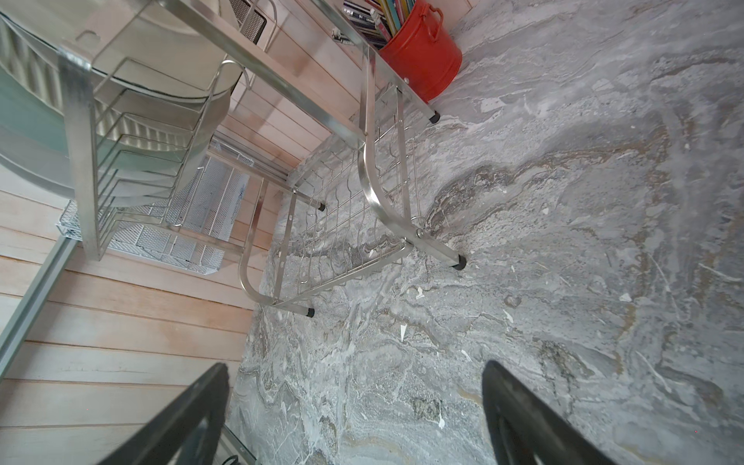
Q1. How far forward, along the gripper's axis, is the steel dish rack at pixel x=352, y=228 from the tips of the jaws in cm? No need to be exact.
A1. 38 cm

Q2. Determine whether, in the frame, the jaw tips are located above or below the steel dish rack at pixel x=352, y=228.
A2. below

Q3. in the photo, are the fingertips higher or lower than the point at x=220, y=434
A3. higher

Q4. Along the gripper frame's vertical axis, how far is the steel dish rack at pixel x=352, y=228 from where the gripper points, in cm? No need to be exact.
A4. 13 cm down

